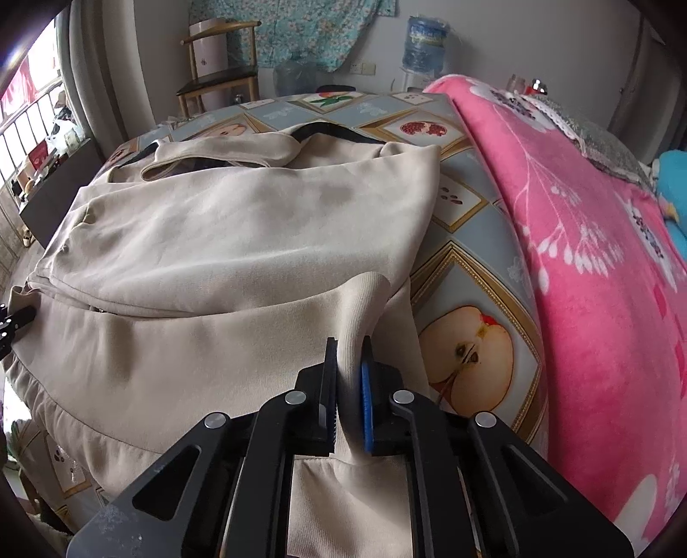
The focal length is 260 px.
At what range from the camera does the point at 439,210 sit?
0.205 m

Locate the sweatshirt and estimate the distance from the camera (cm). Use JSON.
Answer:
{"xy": [236, 223], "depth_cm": 18.0}

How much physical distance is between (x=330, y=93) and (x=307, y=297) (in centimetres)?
43.4

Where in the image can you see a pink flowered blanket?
[579,236]

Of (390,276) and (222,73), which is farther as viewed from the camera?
(222,73)

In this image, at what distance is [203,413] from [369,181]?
20.6 cm

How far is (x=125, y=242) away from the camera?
0.181 meters

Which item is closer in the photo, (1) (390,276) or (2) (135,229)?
(1) (390,276)

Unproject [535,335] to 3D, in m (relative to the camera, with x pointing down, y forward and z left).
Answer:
(0.037, 0.146, -0.127)

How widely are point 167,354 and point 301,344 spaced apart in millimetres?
87

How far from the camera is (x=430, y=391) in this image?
0.429ft

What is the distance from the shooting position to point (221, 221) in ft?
0.600

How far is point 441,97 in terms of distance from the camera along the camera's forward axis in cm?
38.6

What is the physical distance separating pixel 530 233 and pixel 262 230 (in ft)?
0.797

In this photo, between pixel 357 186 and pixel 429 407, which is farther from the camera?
pixel 357 186

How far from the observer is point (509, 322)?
14.8 cm

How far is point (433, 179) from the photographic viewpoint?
0.652 ft

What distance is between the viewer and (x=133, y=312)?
13.7cm

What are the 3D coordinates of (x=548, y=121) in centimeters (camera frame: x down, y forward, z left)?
(-38.1, 40.3, -46.8)

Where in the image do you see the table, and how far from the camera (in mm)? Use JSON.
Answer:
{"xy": [464, 206], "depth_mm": 207}
